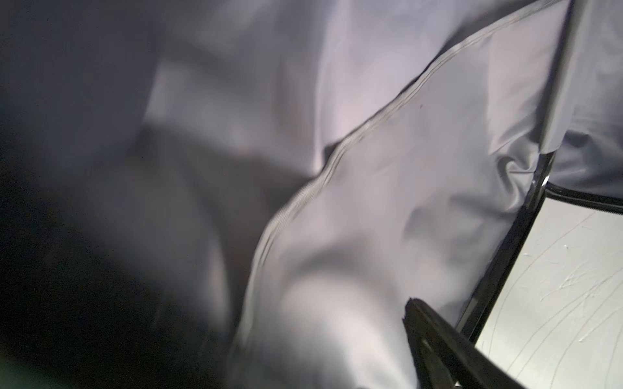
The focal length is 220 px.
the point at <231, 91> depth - 13.4 cm
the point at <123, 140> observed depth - 11.1 cm
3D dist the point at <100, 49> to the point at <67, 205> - 7.0 cm
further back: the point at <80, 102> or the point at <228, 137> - the point at <228, 137>
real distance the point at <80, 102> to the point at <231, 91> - 6.9 cm
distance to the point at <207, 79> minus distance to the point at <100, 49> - 2.7 cm
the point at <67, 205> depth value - 10.5 cm
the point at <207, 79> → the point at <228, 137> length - 3.2 cm
